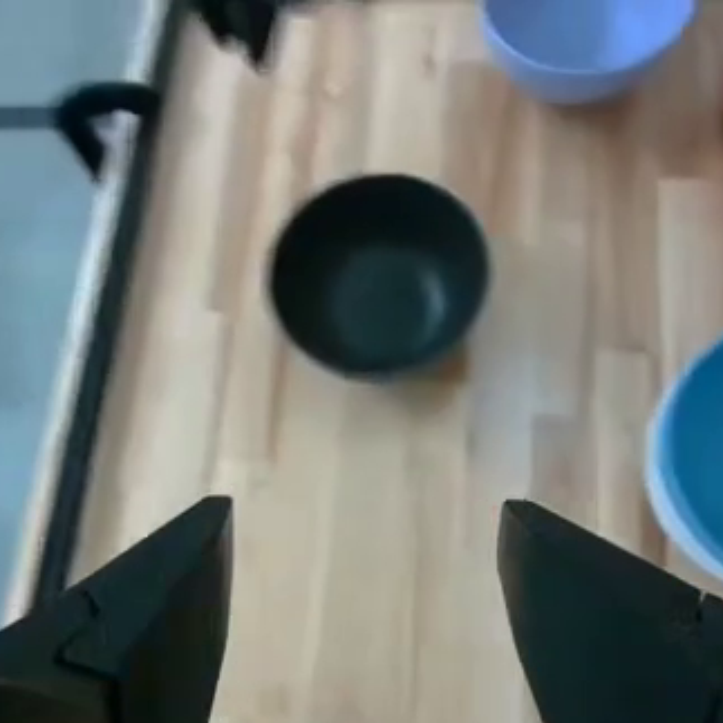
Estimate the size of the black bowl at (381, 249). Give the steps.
Physical size ≈ 14.4 cm
Opposite edges: (271, 276), (486, 276)
Size in the image = 486 − 271 = 215 px
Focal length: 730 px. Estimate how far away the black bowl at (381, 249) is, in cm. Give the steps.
Distance = focal length × physical size ÷ size in the image = 730 × 14.4 ÷ 215 = 48.9 cm
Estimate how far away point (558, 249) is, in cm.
53.7
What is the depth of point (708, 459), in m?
0.437
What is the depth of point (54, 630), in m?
0.066
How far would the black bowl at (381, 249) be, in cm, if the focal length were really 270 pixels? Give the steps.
Distance = focal length × physical size ÷ size in the image = 270 × 14.4 ÷ 215 = 18.1 cm
